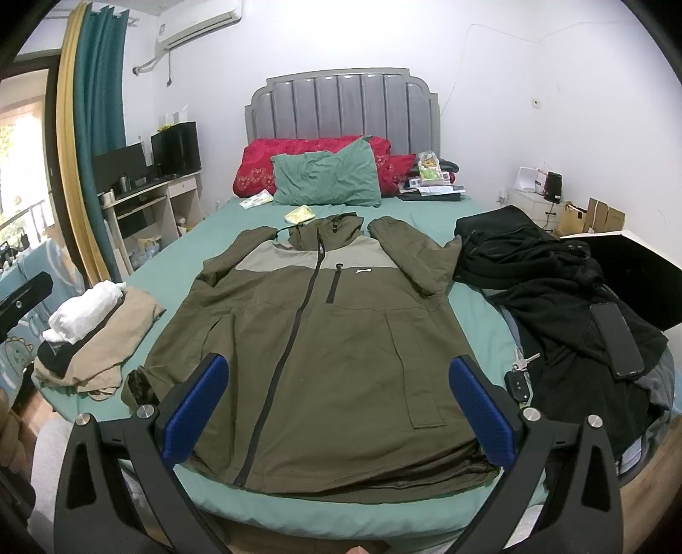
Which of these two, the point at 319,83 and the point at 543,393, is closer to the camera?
the point at 543,393

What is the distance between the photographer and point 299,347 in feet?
1.386

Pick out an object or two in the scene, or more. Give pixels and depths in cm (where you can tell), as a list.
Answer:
- phone [618, 341]
- olive jacket [324, 341]: 42.8 cm
- green pillow [326, 178]: 120.9 cm
- green bed [179, 264]: 76.8 cm

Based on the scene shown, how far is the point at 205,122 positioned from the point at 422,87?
1693mm

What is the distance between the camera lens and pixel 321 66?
4.597 ft

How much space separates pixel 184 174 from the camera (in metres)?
1.601

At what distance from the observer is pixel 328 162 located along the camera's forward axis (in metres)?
1.212

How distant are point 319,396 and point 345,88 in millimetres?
1896

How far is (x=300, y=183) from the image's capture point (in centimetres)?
128.0

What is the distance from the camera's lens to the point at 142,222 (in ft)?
5.272

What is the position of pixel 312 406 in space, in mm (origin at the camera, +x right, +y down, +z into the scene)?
(-38, 165, 320)

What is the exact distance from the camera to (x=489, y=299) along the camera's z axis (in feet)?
1.616

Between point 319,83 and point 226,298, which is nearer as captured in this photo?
point 226,298

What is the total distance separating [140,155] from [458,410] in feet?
7.590

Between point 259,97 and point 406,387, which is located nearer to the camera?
point 406,387

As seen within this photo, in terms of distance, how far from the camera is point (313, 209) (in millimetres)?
1195

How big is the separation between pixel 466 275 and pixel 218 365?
0.581 m

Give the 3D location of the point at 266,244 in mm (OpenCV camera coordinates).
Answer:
(-224, -114, 759)
